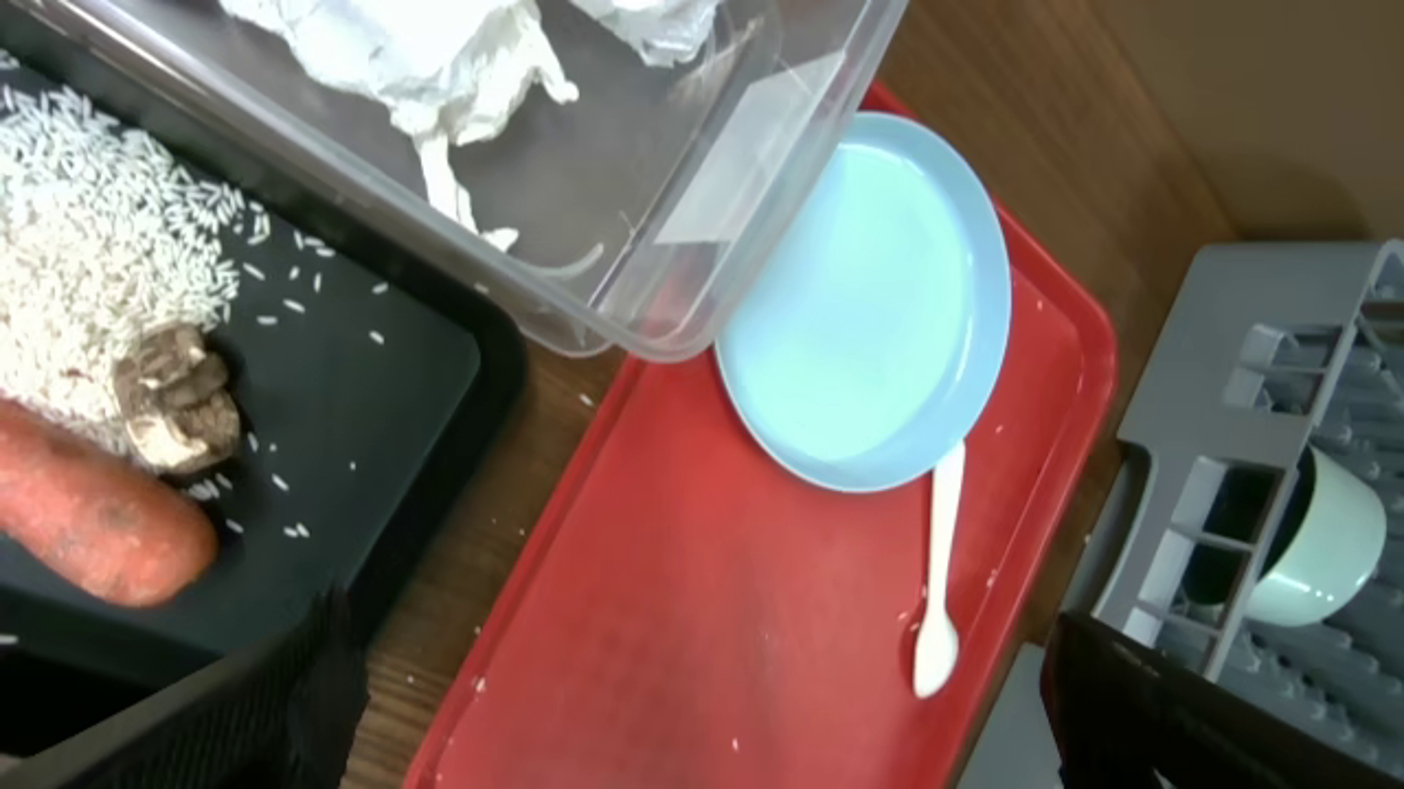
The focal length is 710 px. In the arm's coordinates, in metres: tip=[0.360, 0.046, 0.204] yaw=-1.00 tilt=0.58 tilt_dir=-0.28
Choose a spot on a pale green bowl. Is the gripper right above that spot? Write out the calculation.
Pale green bowl: at (1319, 540)
Where the gripper would land: (464, 436)
Offset right in the picture ≈ 0.422 m
Offset up in the picture ≈ -0.062 m
Picture right, in the arm's axes = (cos(yaw), sin(yaw)) = (cos(-1.00), sin(-1.00)) = (0.540, -0.841)
Picture up, in the arm's axes = (-sin(yaw), cos(yaw)) = (0.841, 0.540)
Move = offset right × picture right + offset up × picture up = 0.422 × (0.540, -0.841) + (-0.062) × (0.841, 0.540) = (0.176, -0.388) m
Target = tip + move = (0.360, 0.046) + (0.176, -0.388) = (0.536, -0.342) m
Distance to move = √(0.176² + (-0.388)²) = 0.426 m
Lined up (within 0.02 m)? 0.426 ≥ 0.02, so no
